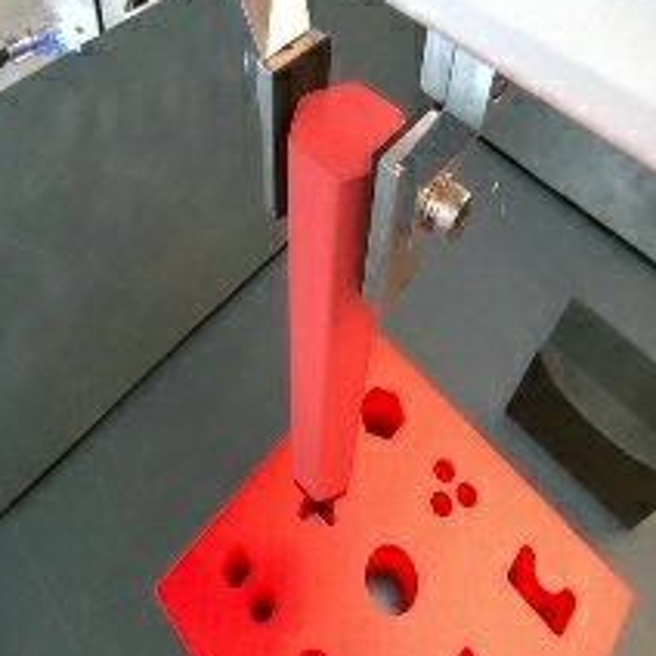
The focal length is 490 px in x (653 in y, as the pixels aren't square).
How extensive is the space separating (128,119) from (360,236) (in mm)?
351

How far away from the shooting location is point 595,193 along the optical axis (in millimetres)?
562

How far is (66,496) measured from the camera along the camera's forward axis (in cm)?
38.7

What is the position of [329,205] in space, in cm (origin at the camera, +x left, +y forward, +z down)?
(0.0, 13.3, -2.5)

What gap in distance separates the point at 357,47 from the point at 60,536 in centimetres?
47.7

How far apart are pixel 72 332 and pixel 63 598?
15.7 cm

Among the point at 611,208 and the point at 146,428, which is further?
the point at 611,208

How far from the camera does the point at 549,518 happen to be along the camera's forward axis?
0.352m

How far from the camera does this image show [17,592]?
0.352 m

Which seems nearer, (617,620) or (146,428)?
(617,620)

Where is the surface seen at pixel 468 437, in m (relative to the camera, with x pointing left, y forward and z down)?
(-0.108, 0.377, 0.064)

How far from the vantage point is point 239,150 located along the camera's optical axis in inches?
18.88

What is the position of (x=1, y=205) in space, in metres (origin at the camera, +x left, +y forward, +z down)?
(0.255, 0.365, -0.072)

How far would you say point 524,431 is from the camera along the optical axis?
1.442 feet

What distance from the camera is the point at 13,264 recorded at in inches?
14.59

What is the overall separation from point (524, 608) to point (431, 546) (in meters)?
0.065

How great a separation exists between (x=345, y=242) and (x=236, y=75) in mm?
386

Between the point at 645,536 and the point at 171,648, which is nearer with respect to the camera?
the point at 171,648

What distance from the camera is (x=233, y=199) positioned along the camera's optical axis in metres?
0.478

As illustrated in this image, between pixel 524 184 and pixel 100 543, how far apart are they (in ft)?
1.750

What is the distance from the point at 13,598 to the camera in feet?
1.146

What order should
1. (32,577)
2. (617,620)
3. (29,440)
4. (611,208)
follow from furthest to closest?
(611,208)
(29,440)
(32,577)
(617,620)

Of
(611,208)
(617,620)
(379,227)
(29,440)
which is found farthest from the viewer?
(611,208)
